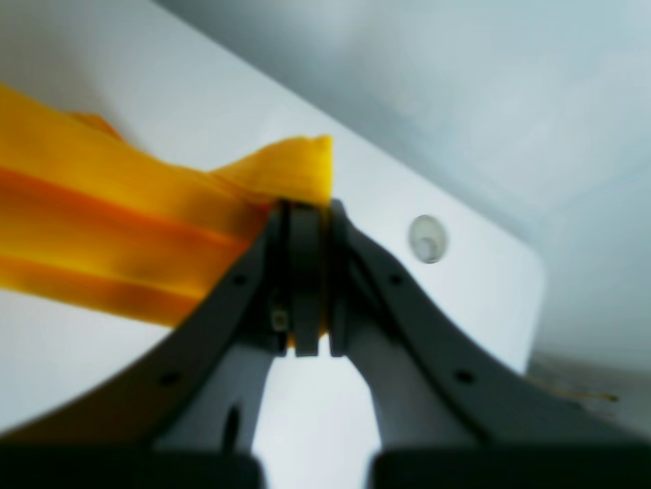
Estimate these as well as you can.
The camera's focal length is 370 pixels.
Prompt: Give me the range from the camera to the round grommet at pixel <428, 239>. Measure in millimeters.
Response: 548 mm

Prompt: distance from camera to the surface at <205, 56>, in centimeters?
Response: 45.8 cm

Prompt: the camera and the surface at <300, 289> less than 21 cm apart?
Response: yes

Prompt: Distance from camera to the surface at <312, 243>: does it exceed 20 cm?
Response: no

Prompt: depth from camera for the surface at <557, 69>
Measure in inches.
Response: 15.7 in

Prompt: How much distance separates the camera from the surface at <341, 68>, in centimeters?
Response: 48.7 cm

